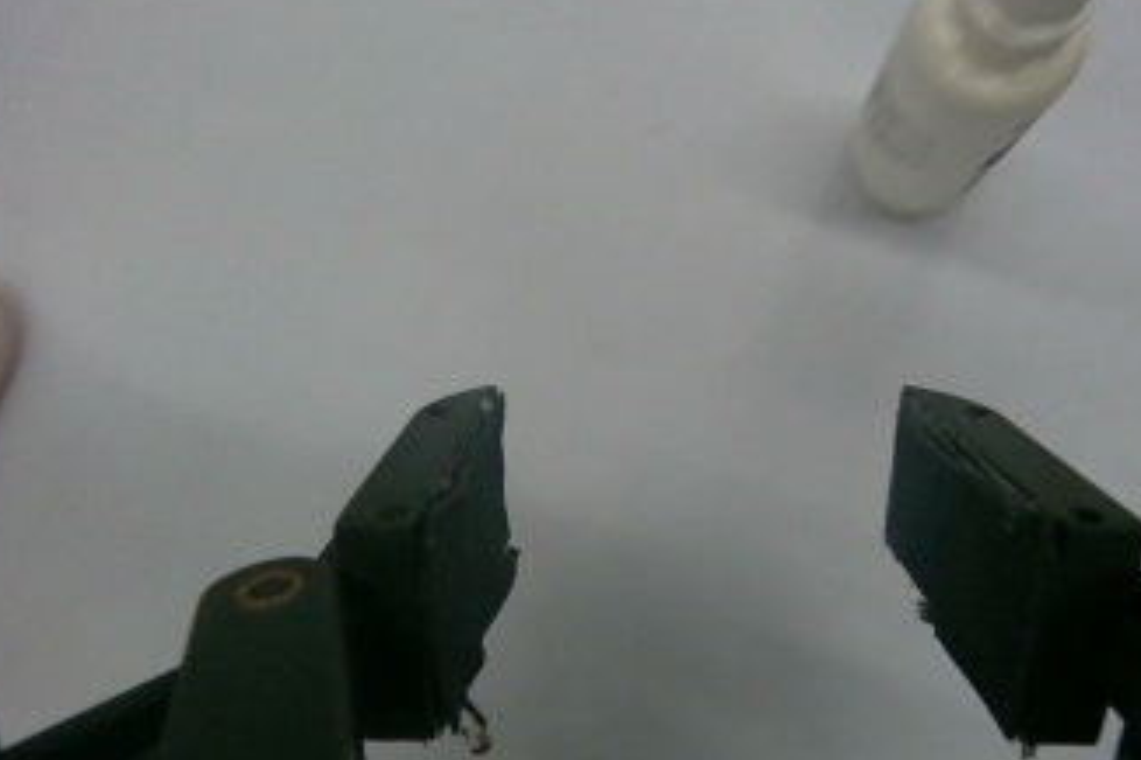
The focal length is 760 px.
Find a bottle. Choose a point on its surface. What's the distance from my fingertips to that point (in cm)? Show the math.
Where the fingertips would meet: at (692, 443), depth: about 11.2 cm
Bottle: at (971, 99), depth: about 12.6 cm
Ahead = object depth - fingertip depth = 12.6 - 11.2 = 1.4 cm
Right of the fingertips: about 4.8 cm
Down from the fingertips: about -5.6 cm
Straight-line distance = sqrt(ahead^2 + right^2 + down^2) = sqrt(1.4^2 + 4.8^2 + (-5.6)^2) = 7.5 cm
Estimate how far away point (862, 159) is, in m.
0.17
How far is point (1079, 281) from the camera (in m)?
0.17
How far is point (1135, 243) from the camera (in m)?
0.17
